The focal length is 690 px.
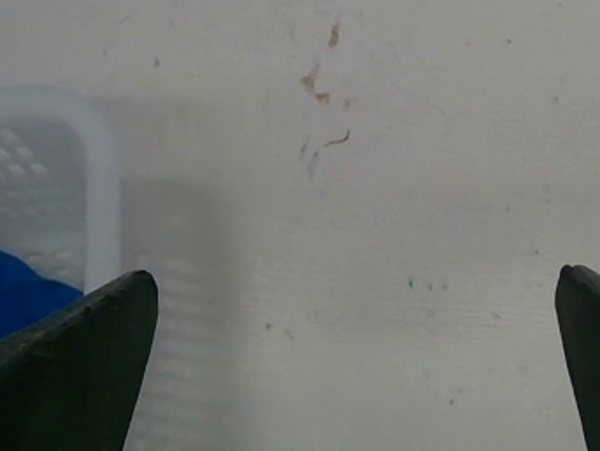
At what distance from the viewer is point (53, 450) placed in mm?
110

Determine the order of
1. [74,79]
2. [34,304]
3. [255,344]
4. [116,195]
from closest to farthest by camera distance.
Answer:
[116,195]
[34,304]
[255,344]
[74,79]

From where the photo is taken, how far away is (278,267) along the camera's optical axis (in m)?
0.376

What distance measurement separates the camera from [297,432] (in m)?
0.355

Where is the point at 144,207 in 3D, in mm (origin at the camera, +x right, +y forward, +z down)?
(-85, 396, -11)

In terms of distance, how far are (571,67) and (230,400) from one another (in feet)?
0.868

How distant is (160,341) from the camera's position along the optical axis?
14.82 inches

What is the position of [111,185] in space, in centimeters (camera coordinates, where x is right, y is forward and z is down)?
(-7.5, 28.9, -1.7)

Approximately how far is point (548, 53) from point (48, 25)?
0.305 metres

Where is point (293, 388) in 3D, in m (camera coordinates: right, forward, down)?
(-0.002, 0.360, 0.082)

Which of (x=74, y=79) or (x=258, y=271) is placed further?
(x=74, y=79)

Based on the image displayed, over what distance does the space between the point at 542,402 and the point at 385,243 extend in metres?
0.115

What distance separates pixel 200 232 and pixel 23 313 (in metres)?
0.096

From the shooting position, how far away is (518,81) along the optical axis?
1.252ft

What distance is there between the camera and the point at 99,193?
0.287 metres

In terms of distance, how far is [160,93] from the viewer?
1.350ft

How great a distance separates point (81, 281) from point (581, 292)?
0.302 metres

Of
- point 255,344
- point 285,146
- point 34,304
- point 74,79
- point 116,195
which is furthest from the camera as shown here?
point 74,79

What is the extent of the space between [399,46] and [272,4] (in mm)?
83

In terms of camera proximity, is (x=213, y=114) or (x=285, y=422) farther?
(x=213, y=114)

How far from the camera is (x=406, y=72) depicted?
0.393m

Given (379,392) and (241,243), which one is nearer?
(379,392)

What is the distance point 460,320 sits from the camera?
0.355m
